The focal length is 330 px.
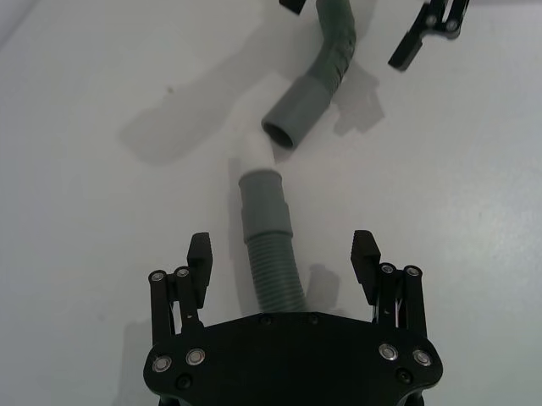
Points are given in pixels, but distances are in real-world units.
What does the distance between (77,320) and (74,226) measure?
0.054m

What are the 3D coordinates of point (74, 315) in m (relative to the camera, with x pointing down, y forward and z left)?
(0.059, 0.175, 0.104)

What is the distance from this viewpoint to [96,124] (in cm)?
22.5

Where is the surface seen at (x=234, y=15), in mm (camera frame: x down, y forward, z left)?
(-169, 295, 32)

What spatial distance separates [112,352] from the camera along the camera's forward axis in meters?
0.169

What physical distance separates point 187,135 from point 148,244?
0.082 metres

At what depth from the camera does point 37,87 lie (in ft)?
0.775

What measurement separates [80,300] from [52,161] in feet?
0.306

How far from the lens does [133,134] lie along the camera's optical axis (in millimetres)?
225

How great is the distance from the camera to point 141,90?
0.798 ft

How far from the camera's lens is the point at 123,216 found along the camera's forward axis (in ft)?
0.657

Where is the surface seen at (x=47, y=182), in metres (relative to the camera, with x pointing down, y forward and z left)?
(-0.014, 0.204, 0.138)

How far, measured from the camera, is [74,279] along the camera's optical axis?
183mm

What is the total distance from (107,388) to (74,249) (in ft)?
0.255

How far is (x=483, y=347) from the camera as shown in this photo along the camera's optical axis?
0.561 ft

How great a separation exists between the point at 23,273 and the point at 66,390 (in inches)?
2.71

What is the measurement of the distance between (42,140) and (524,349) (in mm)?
308

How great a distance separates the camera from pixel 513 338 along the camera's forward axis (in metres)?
0.174
